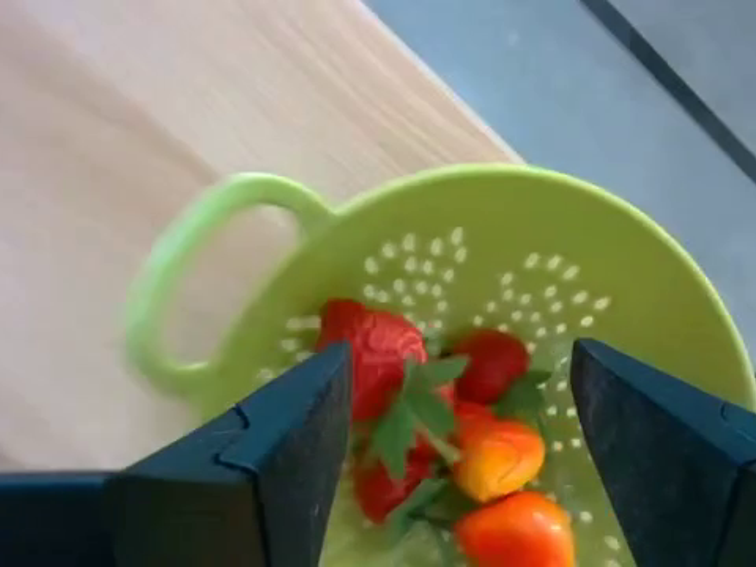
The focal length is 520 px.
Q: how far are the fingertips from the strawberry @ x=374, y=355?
About 4.6cm.
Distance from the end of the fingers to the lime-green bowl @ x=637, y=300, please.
About 7.7cm.
